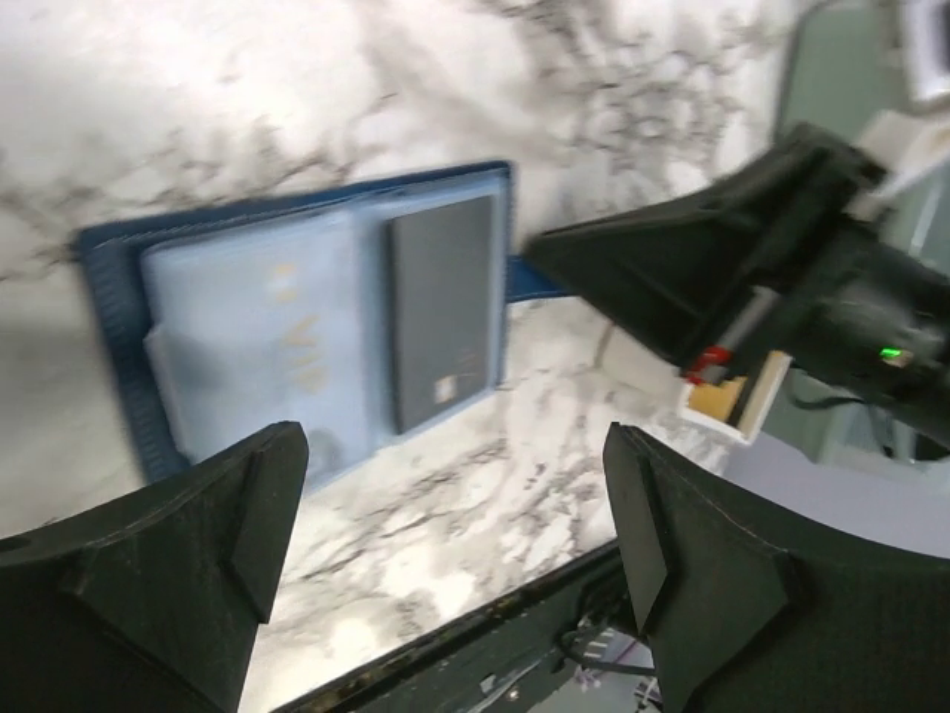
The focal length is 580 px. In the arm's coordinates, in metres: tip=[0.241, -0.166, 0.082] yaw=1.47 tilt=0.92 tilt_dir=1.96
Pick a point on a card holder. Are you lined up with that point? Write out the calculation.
Card holder: at (337, 311)
Where the gripper would land, going straight down: (312, 363)
Error right in the picture ≈ 0.012 m
Error up in the picture ≈ 0.014 m
Picture right, in the arm's axes = (cos(yaw), sin(yaw)) = (cos(1.47), sin(1.47)) = (0.101, 0.995)
Picture up, in the arm's axes = (-sin(yaw), cos(yaw)) = (-0.995, 0.101)
Move = error right × picture right + error up × picture up = 0.012 × (0.101, 0.995) + 0.014 × (-0.995, 0.101) = (-0.013, 0.013) m
New position = tip + move = (0.241, -0.166) + (-0.013, 0.013) = (0.228, -0.153) m
Length of the move = √((-0.013)² + 0.013²) = 0.018 m
Lined up (within 0.02 m)? 0.018 < 0.02, so yes
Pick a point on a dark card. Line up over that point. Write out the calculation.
Dark card: at (440, 245)
Where the gripper would land, going straight down: (312, 363)
Error right in the picture ≈ 0.057 m
Error up in the picture ≈ 0.026 m
Picture right, in the arm's axes = (cos(yaw), sin(yaw)) = (cos(1.47), sin(1.47)) = (0.101, 0.995)
Picture up, in the arm's axes = (-sin(yaw), cos(yaw)) = (-0.995, 0.101)
Move = error right × picture right + error up × picture up = 0.057 × (0.101, 0.995) + 0.026 × (-0.995, 0.101) = (-0.020, 0.059) m
New position = tip + move = (0.241, -0.166) + (-0.020, 0.059) = (0.221, -0.107) m
Length of the move = √((-0.020)² + 0.059²) = 0.062 m
Already lined up (within 0.02 m)? 0.062 ≥ 0.02, so no
